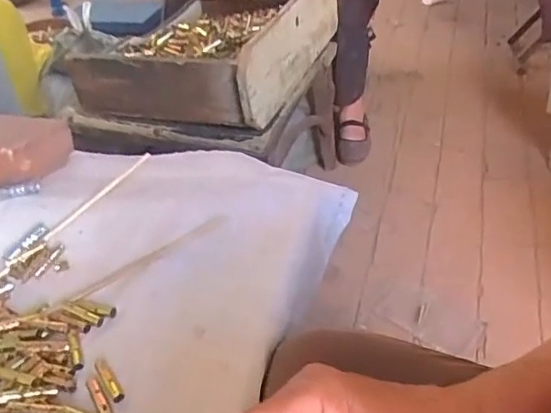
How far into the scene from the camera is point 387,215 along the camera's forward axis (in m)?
1.355

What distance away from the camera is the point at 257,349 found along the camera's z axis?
0.428 m

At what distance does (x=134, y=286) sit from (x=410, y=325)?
0.763 m

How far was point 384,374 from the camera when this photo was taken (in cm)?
40.0

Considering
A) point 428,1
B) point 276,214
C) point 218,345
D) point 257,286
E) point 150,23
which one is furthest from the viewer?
point 428,1

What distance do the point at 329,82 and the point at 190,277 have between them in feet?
3.100

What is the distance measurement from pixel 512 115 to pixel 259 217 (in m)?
1.407

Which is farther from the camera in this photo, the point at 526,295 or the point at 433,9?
the point at 433,9

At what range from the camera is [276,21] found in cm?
94.6

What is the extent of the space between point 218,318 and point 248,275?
0.052 m

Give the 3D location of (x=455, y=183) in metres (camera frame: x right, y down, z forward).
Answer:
(0.466, -0.060, 1.440)

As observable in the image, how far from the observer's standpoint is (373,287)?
119.3cm

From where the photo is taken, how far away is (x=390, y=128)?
5.253 feet

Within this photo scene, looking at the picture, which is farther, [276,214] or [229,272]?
[276,214]

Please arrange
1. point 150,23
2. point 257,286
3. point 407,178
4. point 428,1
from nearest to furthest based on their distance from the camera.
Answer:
1. point 257,286
2. point 407,178
3. point 150,23
4. point 428,1

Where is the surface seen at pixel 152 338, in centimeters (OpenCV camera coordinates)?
(-9.7, 10.5, 44.8)

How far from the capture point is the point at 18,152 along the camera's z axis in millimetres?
625

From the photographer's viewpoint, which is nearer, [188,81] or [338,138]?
[188,81]

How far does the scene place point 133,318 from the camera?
1.536 ft

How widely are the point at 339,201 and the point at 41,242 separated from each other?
0.988 ft

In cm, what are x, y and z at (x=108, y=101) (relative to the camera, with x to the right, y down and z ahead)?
(-30.4, -19.0, 102.2)

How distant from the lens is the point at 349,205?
1.930 feet

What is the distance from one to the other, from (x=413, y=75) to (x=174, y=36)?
3.258 ft
